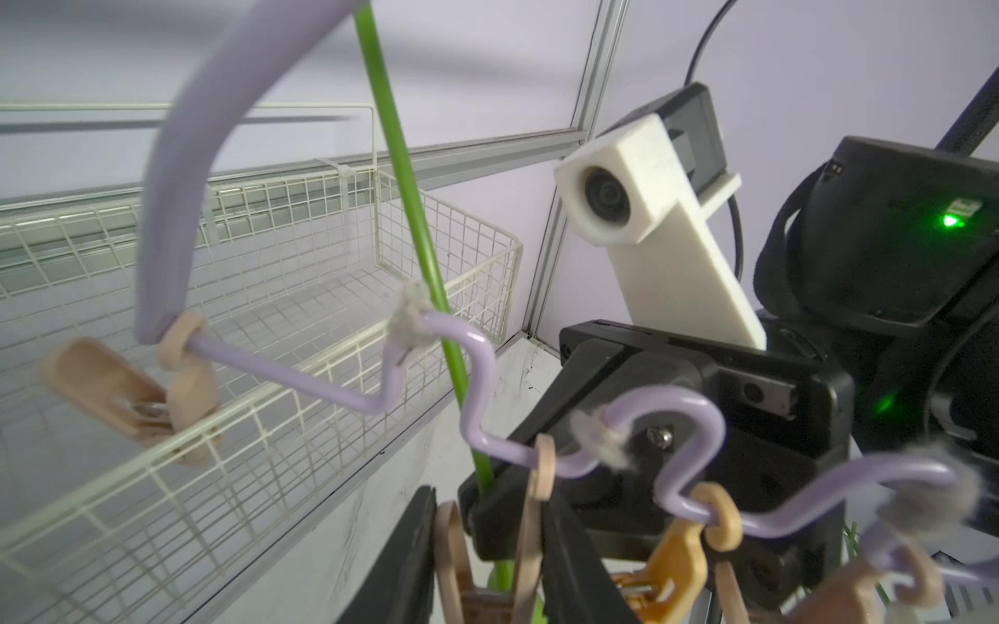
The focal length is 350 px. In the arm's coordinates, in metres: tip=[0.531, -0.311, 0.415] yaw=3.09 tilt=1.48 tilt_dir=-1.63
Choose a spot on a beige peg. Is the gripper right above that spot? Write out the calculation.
Beige peg: at (529, 539)
Going straight down, the gripper lands at: (489, 514)
Gap right in the picture ≈ 0.007 m
Gap up in the picture ≈ -0.013 m
Picture right, in the arm's axes = (cos(yaw), sin(yaw)) = (cos(3.09), sin(3.09)) = (-0.999, 0.052)
Picture up, in the arm's axes = (-sin(yaw), cos(yaw)) = (-0.052, -0.999)
Move = gap right × picture right + gap up × picture up = 0.007 × (-0.999, 0.052) + (-0.013) × (-0.052, -0.999) = (-0.006, 0.013) m
New position = tip + move = (0.531, -0.311) + (-0.006, 0.013) = (0.525, -0.298) m
Distance to move = √((-0.006)² + 0.013²) = 0.014 m
Lined up (within 0.02 m)? 0.014 < 0.02, so yes
